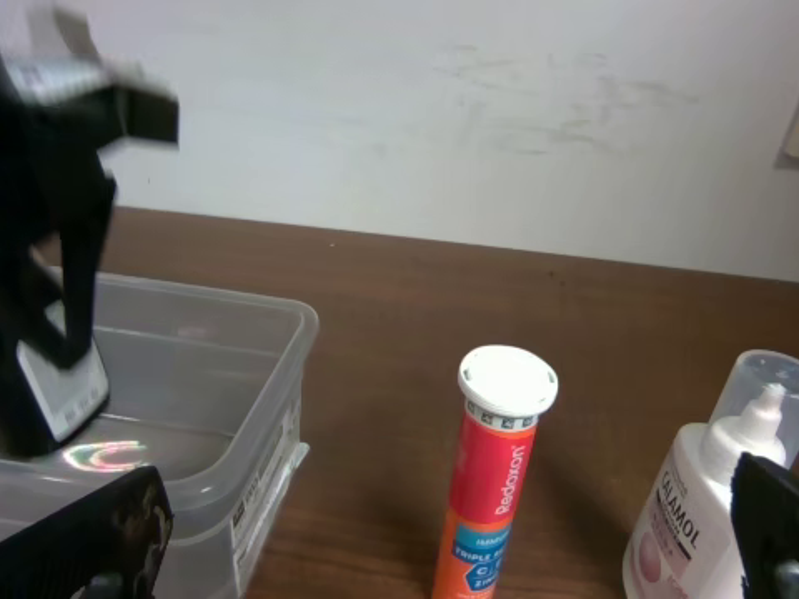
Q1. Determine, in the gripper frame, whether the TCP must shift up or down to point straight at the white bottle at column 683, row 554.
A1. down

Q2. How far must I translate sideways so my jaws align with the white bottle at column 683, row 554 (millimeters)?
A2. right 103 millimeters

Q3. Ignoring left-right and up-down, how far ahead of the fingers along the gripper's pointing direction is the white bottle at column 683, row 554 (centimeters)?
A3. 8.4 centimeters

